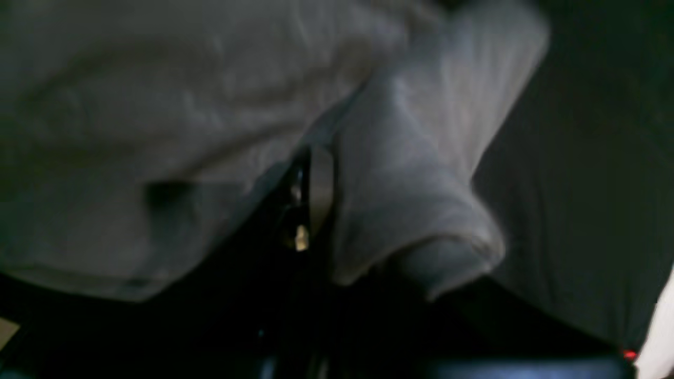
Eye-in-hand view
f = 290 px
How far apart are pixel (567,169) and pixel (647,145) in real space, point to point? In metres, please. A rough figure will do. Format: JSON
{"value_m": 0.09}
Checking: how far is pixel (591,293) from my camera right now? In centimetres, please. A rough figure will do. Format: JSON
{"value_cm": 28}
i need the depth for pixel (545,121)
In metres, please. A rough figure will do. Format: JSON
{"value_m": 0.21}
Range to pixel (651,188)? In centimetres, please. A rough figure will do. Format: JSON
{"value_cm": 27}
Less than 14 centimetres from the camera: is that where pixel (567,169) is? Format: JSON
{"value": false}
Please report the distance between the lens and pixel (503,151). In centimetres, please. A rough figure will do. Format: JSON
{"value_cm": 21}
